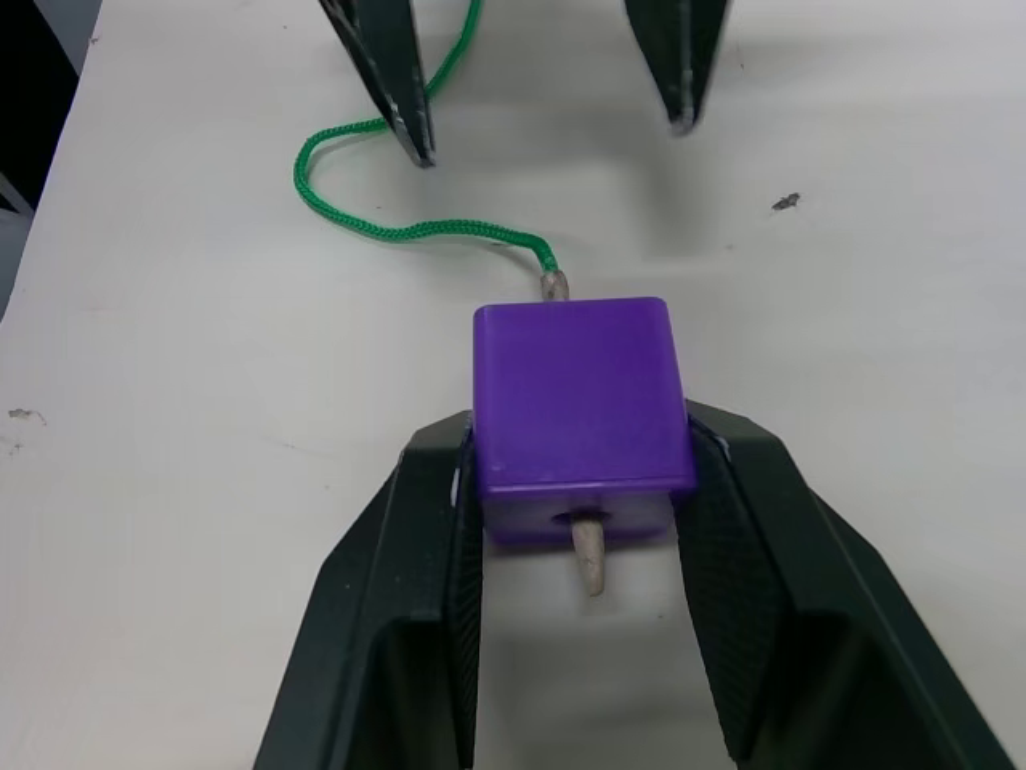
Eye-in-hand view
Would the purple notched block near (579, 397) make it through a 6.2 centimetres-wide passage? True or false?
true
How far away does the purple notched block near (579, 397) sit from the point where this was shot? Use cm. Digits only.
8.5
